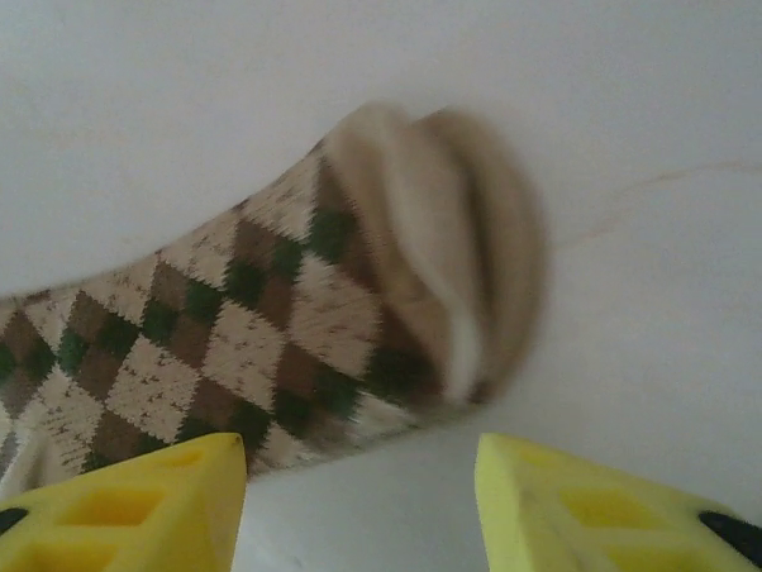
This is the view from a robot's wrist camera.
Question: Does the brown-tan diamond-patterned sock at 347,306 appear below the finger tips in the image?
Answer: No

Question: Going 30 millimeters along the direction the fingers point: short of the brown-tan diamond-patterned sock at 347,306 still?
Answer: Yes

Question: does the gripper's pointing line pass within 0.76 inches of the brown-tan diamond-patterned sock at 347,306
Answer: Yes

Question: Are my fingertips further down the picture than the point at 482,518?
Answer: No

